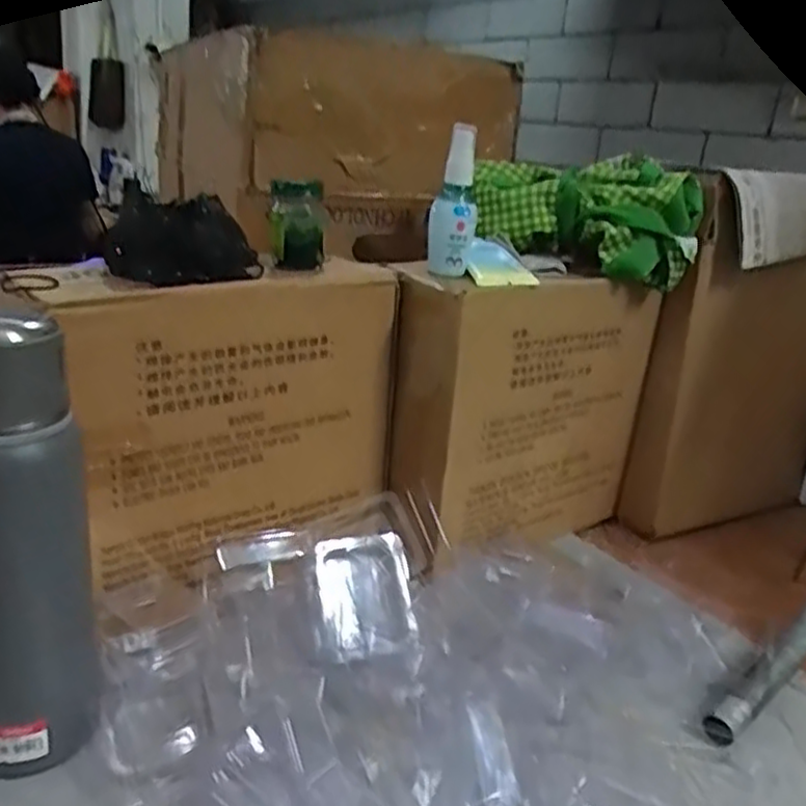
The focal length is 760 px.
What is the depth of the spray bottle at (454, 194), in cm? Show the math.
Edge pixels: (465, 123), (444, 277)
Physical size ≈ 13.0 cm
Apparent size = √((465 - 444)² + (277 - 123)²) = 155 px
Depth = focal length × physical size / apparent size = 760 × 13.0 / 155 = 63.7 cm
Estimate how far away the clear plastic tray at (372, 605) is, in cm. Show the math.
Edge pixels: (366, 535), (366, 658)
Physical size ≈ 9.6 cm
Apparent size = 658 - 535 = 123 px
Depth = focal length × physical size / apparent size = 760 × 9.6 / 123 = 59.3 cm
